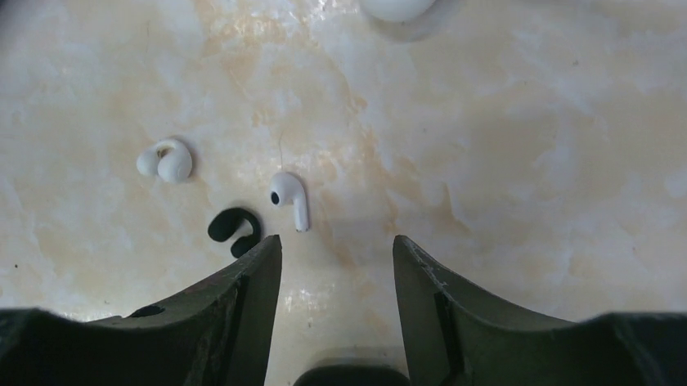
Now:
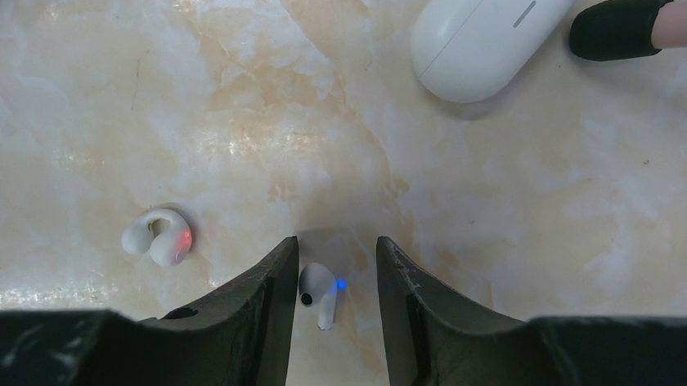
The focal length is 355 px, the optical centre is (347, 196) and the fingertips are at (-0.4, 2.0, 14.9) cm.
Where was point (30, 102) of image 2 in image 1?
[70, 64]
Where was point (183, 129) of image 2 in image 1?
[183, 74]
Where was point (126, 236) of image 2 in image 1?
[139, 160]
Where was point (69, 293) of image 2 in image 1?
[100, 219]
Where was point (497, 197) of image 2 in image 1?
[444, 106]
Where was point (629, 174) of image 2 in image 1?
[561, 76]
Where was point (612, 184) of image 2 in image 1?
[547, 86]
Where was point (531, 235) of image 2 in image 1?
[478, 138]
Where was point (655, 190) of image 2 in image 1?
[587, 87]
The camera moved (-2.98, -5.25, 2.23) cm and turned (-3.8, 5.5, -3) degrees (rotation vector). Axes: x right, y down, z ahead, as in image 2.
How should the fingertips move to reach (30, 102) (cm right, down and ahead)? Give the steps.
In image 1: (70, 64)
Lens distortion: small
Without the rotation = (70, 64) rotated by (3.8, -5.5, 3) degrees = (10, 6)
Shift in y = 6 − 102 = -96 px
Pixels from centre = 6 − 196 = -190 px
Depth = (focal length × move down − pixels from centre × move ahead) ÷ shift = (355 × (-5.25) − (-190) × 2.23) ÷ (-96) = (-1863.75 − (-423.7)) ÷ (-96) = -1440.05 ÷ (-96) = 15.0 cm
Right of the camera ≈ -13.6 cm
Down from the camera ≈ -4.0 cm
Offset = (right, down, depth) − fingertips = (-13.6, -4.0, 15.0) − (-0.4, 2.0, 14.9) = (-13.2, -6.0, 0.1) cm
Would the fingertips close on that exact spot? no
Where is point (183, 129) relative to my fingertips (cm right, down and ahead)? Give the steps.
In image 1: (183, 74)
Lens distortion: small
Without the rotation = (183, 74) rotated by (3.8, -5.5, 3) degrees = (142, 30)
Shift in y = 30 − 129 = -99 px
Pixels from centre = 30 − 196 = -166 px
Depth = (focal length × move down − pixels from centre × move ahead) ÷ shift = (355 × (-5.25) − (-166) × 2.23) ÷ (-99) = (-1863.75 − (-370.18)) ÷ (-99) = -1493.57 ÷ (-99) = 15.1 cm
Right of the camera = (x − centre x) × depth ÷ focal length = (183 − 347) × 15.1 ÷ 355 = -7.0 cm
Down from the camera = (y − centre y) × depth ÷ focal length = (129 − 196) × 15.1 ÷ 355 = -2.8 cm
Offset = (right, down, depth) − fingertips = (-7.0, -2.8, 15.1) − (-0.4, 2.0, 14.9) = (-6.6, -4.8, 0.2) cm
Would the fingertips close on that exact spot? no
